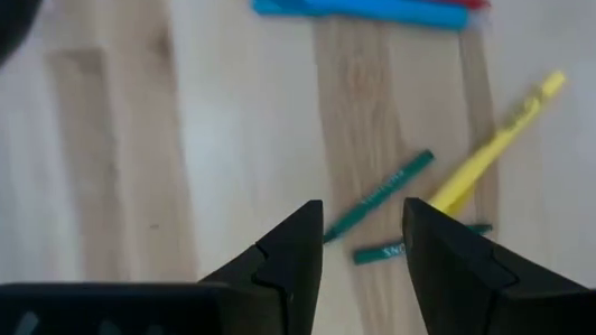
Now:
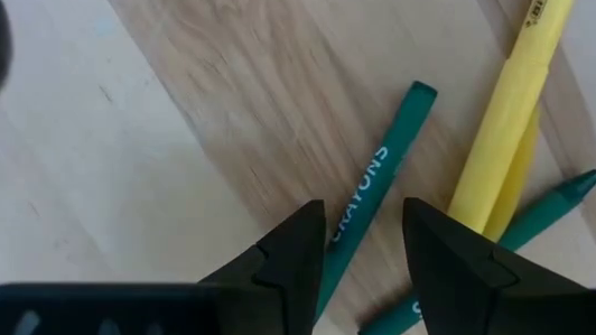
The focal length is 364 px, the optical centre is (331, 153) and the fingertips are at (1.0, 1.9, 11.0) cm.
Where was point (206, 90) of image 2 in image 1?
[339, 120]
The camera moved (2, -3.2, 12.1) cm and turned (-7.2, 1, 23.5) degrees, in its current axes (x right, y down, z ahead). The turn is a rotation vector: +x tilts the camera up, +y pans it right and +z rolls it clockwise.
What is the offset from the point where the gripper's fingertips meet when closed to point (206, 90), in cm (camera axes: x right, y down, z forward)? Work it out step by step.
Same point in image 1: (339, 120)
Lens distortion: small
Without the rotation = (339, 120) rotated by (7.2, -1, -23.5) degrees = (309, 75)
Parallax in x = 309 - 206 = 103 px
Pixels from centre = 309 - 331 = -22 px
Depth = (focal length × move right - pixels from centre × move ahead) / parallax = (364 × 2 - (-22) × 12.1) / 103 = (728 - (-266.2)) / 103 = 994.2 / 103 = 9.7 cm
Right of the camera = (x - centre x) × depth / focal length = (206 - 331) × 9.7 / 364 = -3.3 cm
Down from the camera = (y - centre y) × depth / focal length = (90 - 153) × 9.7 / 364 = -1.7 cm
From the fingertips = (right, down, depth) - fingertips = (-3.3, -1.7, 9.7) - (1.0, 1.9, 11.0) = (-4.3, -3.6, -1.3) cm
Would closing now pinch that exact spot? no
